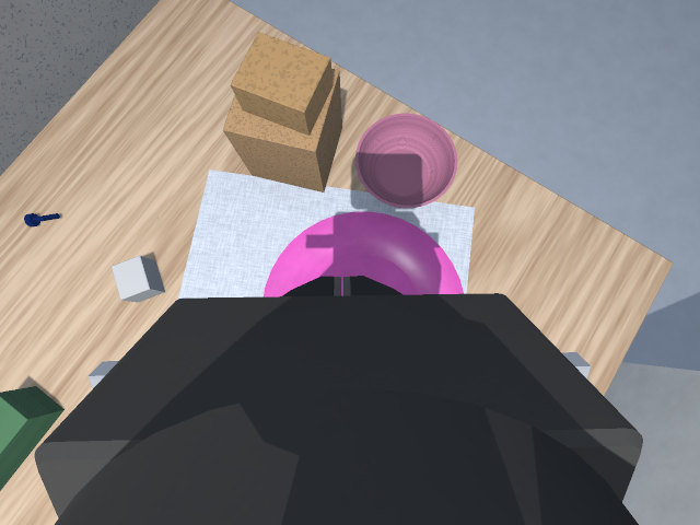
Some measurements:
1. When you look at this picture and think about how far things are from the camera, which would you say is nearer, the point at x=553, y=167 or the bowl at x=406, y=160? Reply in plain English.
Between the point at x=553, y=167 and the bowl at x=406, y=160, the one that comes first in depth is the bowl at x=406, y=160.
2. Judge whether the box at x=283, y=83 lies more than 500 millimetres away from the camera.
no
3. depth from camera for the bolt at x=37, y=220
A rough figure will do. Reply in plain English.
The scene depth at the bolt at x=37, y=220 is 393 millimetres.
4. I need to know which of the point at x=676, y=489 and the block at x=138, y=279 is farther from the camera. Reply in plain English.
Comparing the block at x=138, y=279 and the point at x=676, y=489, the more distant object is the point at x=676, y=489.
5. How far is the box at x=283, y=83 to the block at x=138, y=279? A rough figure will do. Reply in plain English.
The distance of the box at x=283, y=83 from the block at x=138, y=279 is about 235 millimetres.
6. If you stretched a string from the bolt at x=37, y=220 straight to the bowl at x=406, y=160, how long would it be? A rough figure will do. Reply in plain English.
The vector from the bolt at x=37, y=220 to the bowl at x=406, y=160 has a length of 412 millimetres.
